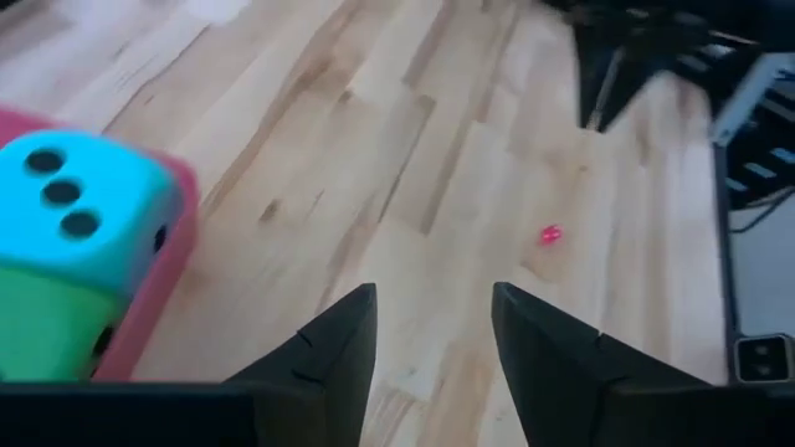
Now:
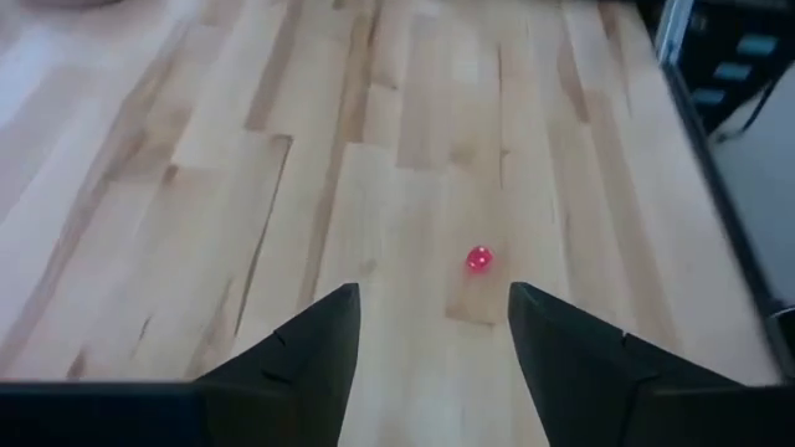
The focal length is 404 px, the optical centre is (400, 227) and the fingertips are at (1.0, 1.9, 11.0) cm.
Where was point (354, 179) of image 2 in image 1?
[474, 149]
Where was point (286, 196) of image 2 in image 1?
[424, 144]
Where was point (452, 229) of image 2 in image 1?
[534, 207]
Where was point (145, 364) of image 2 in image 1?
[316, 224]
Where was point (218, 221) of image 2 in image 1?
[374, 145]
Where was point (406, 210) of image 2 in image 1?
[506, 183]
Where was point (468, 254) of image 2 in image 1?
[544, 228]
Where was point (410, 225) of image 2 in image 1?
[507, 195]
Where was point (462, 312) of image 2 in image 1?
[532, 266]
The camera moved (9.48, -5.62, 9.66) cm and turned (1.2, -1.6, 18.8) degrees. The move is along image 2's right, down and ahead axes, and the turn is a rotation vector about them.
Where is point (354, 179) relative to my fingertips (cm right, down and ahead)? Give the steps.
Same point in image 1: (474, 149)
Lens distortion: small
Without the rotation = (474, 149) rotated by (-1.2, 1.6, -18.8) degrees = (457, 136)
Disparity in x = 457 - 354 = 103 px
Pixels from centre = 457 - 400 = 57 px
Depth = (focal length * move right - pixels from centre * move ahead) / disparity = (404 * 9.48 - 57 * 9.66) / 103 = (3829.92 - 550.62) / 103 = 3279.3 / 103 = 31.8 cm
Right of the camera = (x - centre x) * depth / focal length = (354 - 400) * 31.8 / 404 = -3.6 cm
Down from the camera = (y - centre y) * depth / focal length = (179 - 227) * 31.8 / 404 = -3.8 cm
From the fingertips = (right, down, depth) - fingertips = (-3.6, -3.8, 31.8) - (1.0, 1.9, 11.0) = (-4.6, -5.7, 20.8) cm
If I closed now, would that point be between the fingertips? no
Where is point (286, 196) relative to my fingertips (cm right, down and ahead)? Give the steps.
Same point in image 1: (424, 144)
Lens distortion: small
Without the rotation = (424, 144) rotated by (-1.2, 1.6, -18.8) degrees = (408, 147)
Disparity in x = 408 - 286 = 122 px
Pixels from centre = 408 - 400 = 8 px
Depth = (focal length * move right - pixels from centre * move ahead) / disparity = (404 * 9.48 - 8 * 9.66) / 122 = (3829.92 - 77.28) / 122 = 3752.64 / 122 = 30.8 cm
Right of the camera = (x - centre x) * depth / focal length = (286 - 400) * 30.8 / 404 = -8.7 cm
Down from the camera = (y - centre y) * depth / focal length = (196 - 227) * 30.8 / 404 = -2.4 cm
From the fingertips = (right, down, depth) - fingertips = (-8.7, -2.4, 30.8) - (1.0, 1.9, 11.0) = (-9.7, -4.3, 19.8) cm
If I closed now, would that point be between the fingertips? no
